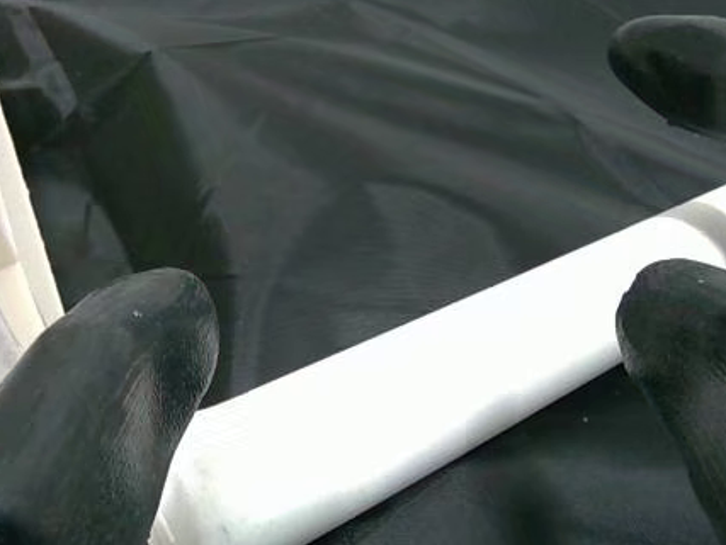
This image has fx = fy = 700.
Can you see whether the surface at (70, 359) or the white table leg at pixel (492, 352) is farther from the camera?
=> white table leg at pixel (492, 352)
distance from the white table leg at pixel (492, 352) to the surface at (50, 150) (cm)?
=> 23.0
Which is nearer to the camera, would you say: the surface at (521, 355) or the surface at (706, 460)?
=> surface at (706, 460)
